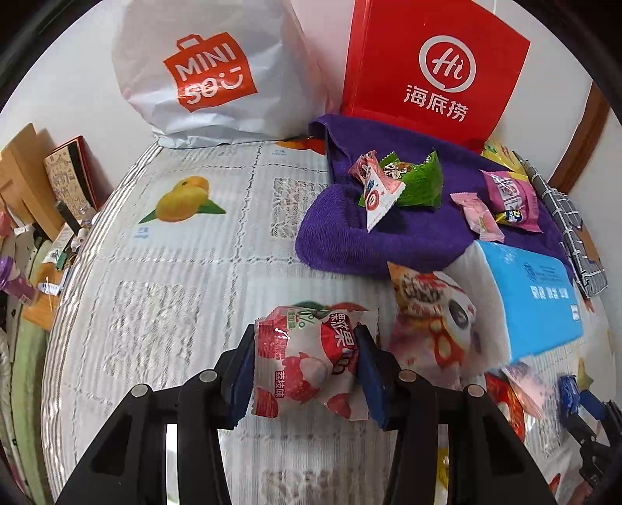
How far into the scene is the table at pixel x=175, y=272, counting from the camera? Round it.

16 centimetres

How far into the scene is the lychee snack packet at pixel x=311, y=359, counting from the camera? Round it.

10 centimetres

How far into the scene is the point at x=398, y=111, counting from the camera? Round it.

25 centimetres

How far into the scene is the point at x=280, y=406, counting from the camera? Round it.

9 centimetres

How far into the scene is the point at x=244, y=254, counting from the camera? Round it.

18 centimetres

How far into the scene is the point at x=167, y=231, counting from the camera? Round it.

18 centimetres

